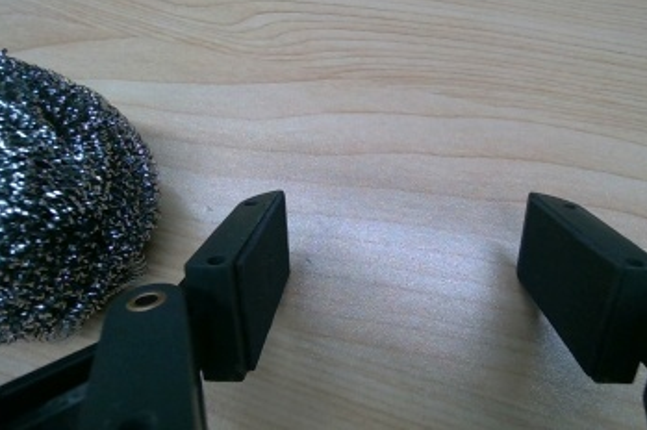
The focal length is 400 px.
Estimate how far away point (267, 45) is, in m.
0.149
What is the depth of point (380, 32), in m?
0.152
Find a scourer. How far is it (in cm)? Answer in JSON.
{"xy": [67, 173], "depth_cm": 7.6}
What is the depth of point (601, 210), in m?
0.116
